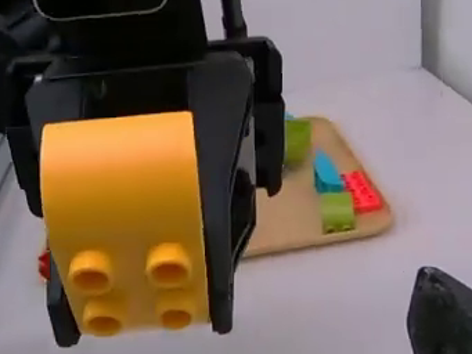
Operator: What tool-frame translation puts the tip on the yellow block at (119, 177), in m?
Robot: 0.013 m to the left, then 0.013 m up, then 0.019 m forward.
